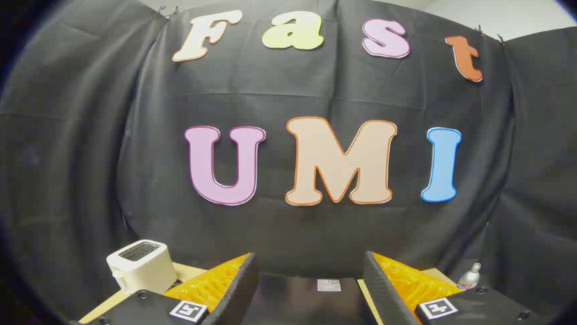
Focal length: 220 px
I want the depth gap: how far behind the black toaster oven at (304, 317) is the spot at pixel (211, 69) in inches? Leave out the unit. 17.5
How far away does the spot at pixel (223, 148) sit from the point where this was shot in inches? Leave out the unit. 28.7
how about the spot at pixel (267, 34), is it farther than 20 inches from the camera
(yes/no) yes
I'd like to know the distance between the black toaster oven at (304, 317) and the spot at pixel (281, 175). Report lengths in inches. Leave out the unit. 19.6
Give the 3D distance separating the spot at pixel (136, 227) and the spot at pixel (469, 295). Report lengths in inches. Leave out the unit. 43.8
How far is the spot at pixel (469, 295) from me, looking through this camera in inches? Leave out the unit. 2.0
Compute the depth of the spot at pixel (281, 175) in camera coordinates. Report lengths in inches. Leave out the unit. 27.9
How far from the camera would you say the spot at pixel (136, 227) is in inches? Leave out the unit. 30.9
